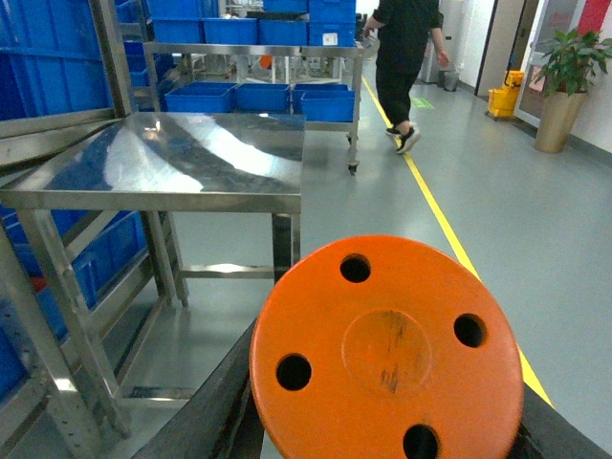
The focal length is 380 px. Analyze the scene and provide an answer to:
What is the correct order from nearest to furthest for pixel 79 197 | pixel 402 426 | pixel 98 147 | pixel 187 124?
pixel 402 426 → pixel 79 197 → pixel 98 147 → pixel 187 124

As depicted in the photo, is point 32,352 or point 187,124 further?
point 187,124

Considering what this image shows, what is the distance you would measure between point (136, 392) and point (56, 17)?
3.180ft

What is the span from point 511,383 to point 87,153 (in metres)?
0.983

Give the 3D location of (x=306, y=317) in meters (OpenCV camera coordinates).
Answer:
(-0.001, 0.014, 0.067)

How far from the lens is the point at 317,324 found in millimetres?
67

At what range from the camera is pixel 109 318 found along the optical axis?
47.13 inches

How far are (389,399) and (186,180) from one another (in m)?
0.743

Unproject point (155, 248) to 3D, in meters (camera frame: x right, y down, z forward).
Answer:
(-0.573, 0.036, 1.409)

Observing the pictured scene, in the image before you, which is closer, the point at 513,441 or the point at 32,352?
the point at 513,441

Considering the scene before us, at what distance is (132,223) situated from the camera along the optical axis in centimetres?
144.4

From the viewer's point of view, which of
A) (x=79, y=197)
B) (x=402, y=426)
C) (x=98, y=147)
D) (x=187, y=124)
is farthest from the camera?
(x=187, y=124)

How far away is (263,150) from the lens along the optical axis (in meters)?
0.907

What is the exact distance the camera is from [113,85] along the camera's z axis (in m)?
1.118

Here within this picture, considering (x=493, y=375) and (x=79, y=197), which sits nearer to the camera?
(x=493, y=375)

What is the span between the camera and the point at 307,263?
0.070 meters

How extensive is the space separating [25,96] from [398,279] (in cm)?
111.1

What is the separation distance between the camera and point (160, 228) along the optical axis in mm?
1368

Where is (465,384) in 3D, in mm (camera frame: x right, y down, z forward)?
(25, 24, 64)

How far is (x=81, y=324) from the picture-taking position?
85.7cm

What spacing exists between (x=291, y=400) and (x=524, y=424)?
3.9 centimetres

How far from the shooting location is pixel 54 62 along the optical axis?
0.949 metres

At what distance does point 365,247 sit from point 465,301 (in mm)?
20
